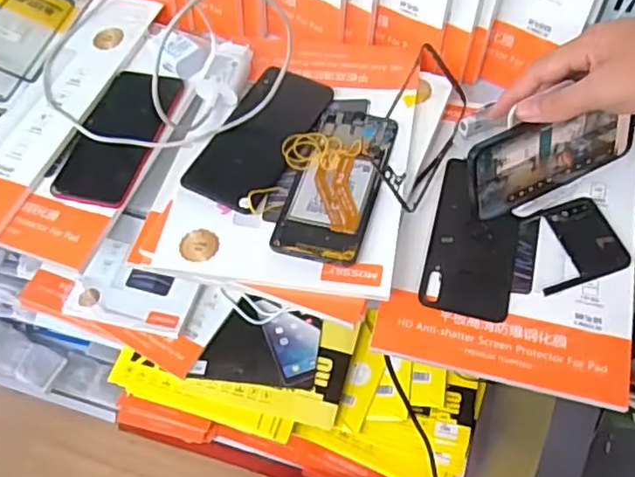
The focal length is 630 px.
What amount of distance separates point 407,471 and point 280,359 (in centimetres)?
23.1

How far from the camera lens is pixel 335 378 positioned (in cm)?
88.5

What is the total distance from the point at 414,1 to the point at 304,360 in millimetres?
514

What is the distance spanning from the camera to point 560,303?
1.645 ft

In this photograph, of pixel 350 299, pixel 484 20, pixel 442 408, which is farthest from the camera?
pixel 442 408

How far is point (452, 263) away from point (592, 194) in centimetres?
14.5

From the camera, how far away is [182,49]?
0.624 metres

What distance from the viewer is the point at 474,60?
0.617 m

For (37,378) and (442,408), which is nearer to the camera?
(442,408)

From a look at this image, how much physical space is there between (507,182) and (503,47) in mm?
174

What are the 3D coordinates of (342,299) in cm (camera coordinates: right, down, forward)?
(2.0, 4.8, 49.7)

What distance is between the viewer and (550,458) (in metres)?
0.516

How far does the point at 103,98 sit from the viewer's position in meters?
0.620

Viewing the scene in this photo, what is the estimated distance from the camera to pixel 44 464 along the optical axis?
1501 mm

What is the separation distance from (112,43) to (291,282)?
0.335m

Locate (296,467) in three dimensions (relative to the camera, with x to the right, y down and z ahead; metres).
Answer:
(-0.044, 0.481, 1.324)

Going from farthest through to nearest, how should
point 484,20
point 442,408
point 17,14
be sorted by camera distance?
point 442,408
point 17,14
point 484,20

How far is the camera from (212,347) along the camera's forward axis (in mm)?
917

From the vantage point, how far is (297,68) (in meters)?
0.615

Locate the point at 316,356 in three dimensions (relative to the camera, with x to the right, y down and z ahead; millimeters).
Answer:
(-1, 168, 901)

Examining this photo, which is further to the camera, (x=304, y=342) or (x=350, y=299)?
(x=304, y=342)

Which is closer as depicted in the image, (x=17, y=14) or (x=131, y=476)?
(x=17, y=14)

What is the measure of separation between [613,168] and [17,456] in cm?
148.3
